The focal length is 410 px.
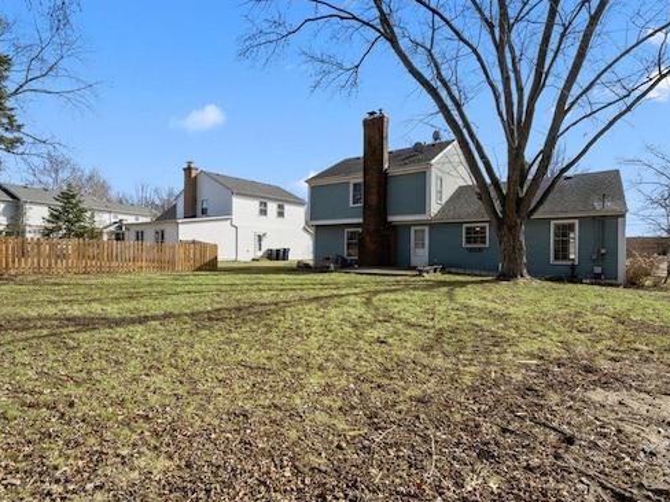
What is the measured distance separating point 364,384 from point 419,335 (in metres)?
2.14

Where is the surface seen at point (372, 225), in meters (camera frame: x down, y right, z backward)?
(-1.23, 1.77, -20.09)

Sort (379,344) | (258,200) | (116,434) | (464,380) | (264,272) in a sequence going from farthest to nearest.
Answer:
(258,200), (264,272), (379,344), (464,380), (116,434)

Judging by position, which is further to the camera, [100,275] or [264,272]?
[264,272]

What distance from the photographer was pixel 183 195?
103 feet

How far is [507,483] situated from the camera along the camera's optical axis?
2.46 m

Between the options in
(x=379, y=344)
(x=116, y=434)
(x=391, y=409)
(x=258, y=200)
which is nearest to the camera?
(x=116, y=434)

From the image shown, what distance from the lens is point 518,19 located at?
42.7ft

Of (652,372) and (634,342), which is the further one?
(634,342)

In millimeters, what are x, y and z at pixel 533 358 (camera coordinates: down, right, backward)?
(1265, 2312, -5046)

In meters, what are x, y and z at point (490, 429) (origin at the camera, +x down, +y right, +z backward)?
(1.31, 1.13, -3.12)

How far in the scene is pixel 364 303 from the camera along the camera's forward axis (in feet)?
27.4

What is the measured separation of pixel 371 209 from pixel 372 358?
15840 millimetres

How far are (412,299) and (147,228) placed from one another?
80.8ft

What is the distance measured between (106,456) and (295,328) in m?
3.63

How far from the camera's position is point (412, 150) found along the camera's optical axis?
21.7 meters

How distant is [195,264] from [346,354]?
15.4 meters

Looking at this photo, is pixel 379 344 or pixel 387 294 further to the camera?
pixel 387 294

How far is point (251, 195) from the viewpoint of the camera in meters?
30.4

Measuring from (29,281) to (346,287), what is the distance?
28.9 feet

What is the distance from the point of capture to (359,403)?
11.4ft

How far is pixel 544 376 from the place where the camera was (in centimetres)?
441

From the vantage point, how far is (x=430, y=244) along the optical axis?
64.4 feet
